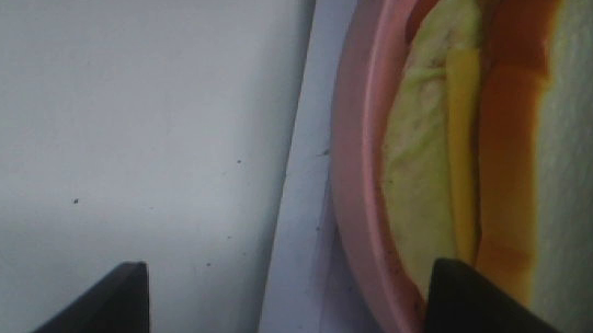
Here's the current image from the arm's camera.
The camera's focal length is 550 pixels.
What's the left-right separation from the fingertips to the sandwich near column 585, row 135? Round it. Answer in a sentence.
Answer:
The left-right offset of the sandwich near column 585, row 135 with respect to the end effector is 9 cm to the right.
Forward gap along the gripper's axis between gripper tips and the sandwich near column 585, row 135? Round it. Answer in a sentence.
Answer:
Projected onto the approach axis, the distance from the fingertips to the sandwich near column 585, row 135 comes to 6 cm.
